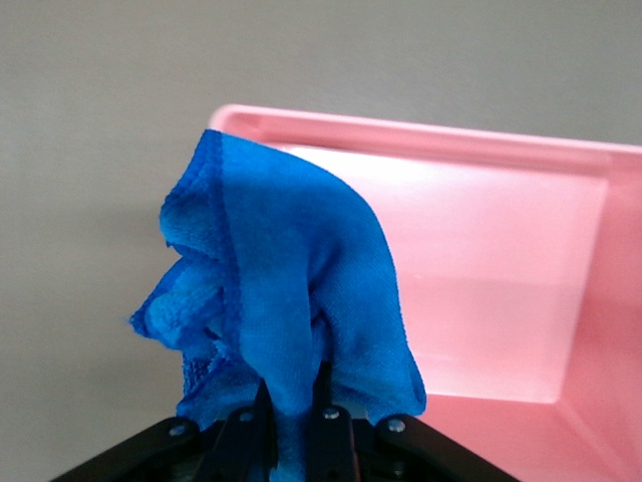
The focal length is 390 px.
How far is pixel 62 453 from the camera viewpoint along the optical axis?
15.00 inches

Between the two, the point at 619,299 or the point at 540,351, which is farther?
the point at 540,351

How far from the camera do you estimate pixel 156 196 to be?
1.093ft

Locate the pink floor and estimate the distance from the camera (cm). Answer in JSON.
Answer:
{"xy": [502, 291], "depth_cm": 34.8}

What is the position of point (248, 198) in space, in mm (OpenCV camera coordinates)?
(-27, -16, 141)

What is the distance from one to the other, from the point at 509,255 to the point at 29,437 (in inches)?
19.19

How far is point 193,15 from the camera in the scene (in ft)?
1.006

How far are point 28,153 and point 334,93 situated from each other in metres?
0.263

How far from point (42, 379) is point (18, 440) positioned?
0.072m

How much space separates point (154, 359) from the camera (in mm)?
362

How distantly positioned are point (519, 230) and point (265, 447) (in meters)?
0.300

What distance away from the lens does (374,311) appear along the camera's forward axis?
14.7 centimetres

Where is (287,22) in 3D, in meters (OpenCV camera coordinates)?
(-0.029, -0.175, 0.308)

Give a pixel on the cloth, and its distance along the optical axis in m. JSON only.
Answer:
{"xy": [285, 291], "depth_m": 0.138}

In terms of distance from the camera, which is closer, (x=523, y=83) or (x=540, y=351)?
(x=523, y=83)

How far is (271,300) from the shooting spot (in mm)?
137

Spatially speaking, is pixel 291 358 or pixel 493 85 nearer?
pixel 291 358

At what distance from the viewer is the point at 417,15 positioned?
0.307 meters

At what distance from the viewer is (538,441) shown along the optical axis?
1.065 feet
